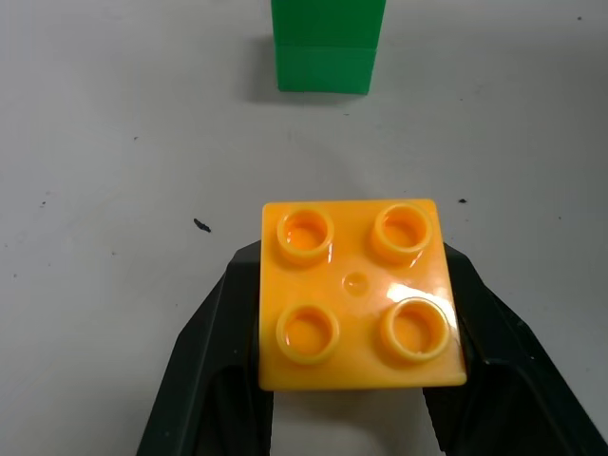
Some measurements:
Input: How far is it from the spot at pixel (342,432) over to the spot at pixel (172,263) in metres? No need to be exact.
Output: 0.06 m
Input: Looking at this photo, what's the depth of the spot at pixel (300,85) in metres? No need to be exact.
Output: 0.13 m
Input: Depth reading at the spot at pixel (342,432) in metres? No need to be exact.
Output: 0.08 m
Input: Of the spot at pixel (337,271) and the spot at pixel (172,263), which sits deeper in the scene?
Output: the spot at pixel (172,263)
